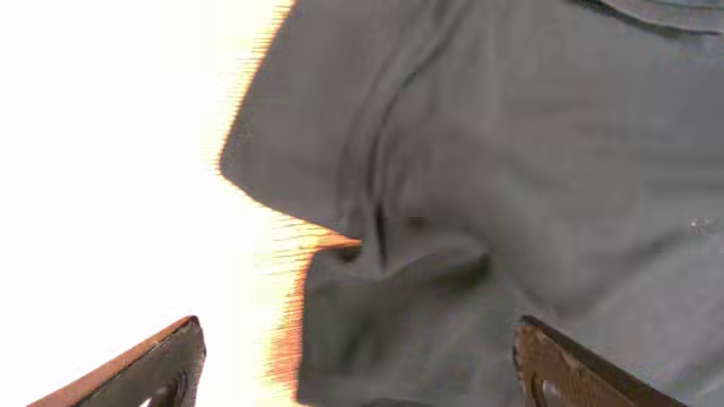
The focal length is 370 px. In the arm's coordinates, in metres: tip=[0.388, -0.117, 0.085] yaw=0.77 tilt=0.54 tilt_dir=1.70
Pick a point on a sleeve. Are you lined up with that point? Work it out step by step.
Sleeve: at (306, 130)
Spot straight below the gripper: (296, 265)
Offset right in the picture ≈ 0.005 m
Offset up in the picture ≈ 0.068 m
Picture right, in the arm's axes = (cos(yaw), sin(yaw)) = (cos(0.77), sin(0.77)) = (0.718, 0.696)
Picture up, in the arm's axes = (-sin(yaw), cos(yaw)) = (-0.696, 0.718)
Move = offset right · picture right + offset up · picture up = 0.005 · (0.718, 0.696) + 0.068 · (-0.696, 0.718) = (-0.044, 0.052) m
Target = tip + move = (0.388, -0.117) + (-0.044, 0.052) = (0.344, -0.065) m
Distance to move = √((-0.044)² + 0.052²) = 0.068 m
Lined up (within 0.02 m)? 0.068 ≥ 0.02, so no
